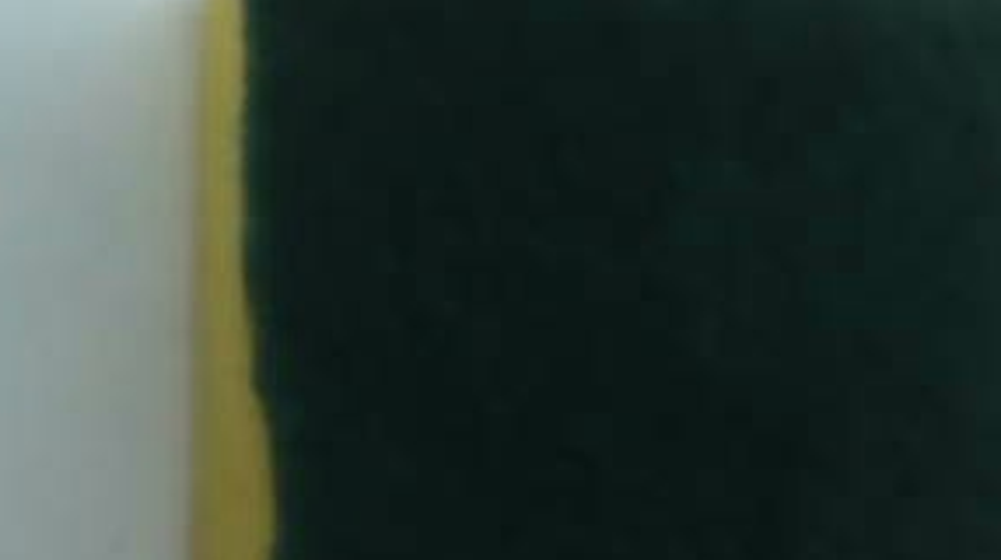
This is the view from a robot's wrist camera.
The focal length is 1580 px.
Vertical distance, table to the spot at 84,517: 0 millimeters.
